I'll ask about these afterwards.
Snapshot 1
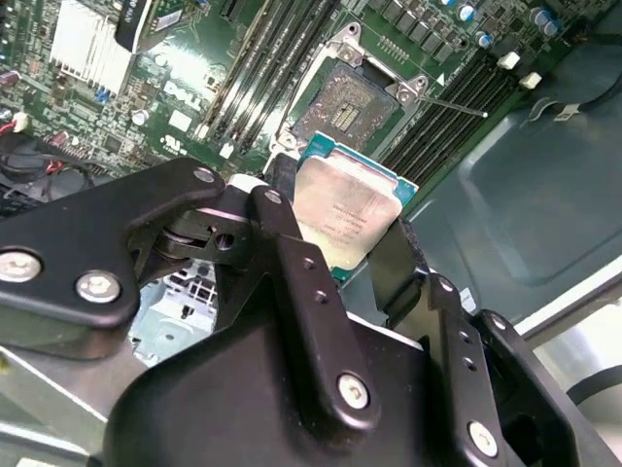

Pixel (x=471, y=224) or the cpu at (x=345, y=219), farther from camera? pixel (x=471, y=224)
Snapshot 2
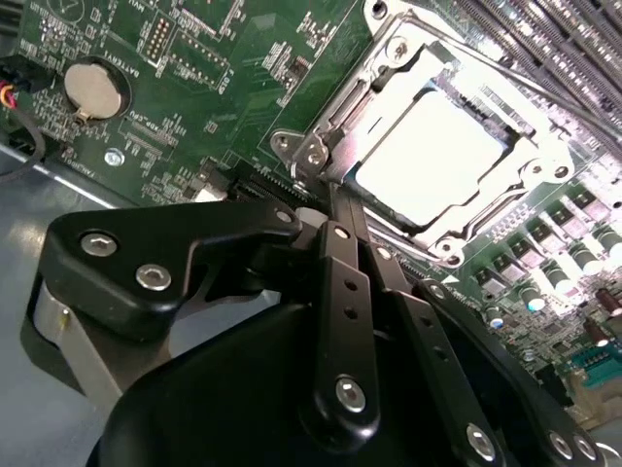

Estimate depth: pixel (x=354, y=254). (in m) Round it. 0.11 m
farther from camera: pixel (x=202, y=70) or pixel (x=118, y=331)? pixel (x=202, y=70)
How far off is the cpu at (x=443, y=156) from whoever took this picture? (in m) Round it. 0.14 m
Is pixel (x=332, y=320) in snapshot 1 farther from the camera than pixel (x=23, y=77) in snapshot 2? no
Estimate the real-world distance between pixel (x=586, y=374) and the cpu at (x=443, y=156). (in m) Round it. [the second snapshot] 0.16 m
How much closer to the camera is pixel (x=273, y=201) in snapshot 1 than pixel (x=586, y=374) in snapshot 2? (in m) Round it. 0.10 m
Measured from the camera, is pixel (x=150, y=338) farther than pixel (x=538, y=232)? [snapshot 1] yes
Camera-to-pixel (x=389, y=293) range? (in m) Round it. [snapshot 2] 0.10 m
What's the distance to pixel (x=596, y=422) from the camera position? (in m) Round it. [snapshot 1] 0.32 m
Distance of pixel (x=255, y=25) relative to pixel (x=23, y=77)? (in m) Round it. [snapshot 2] 0.08 m
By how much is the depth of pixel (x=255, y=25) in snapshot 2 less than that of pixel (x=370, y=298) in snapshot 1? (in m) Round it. 0.18 m
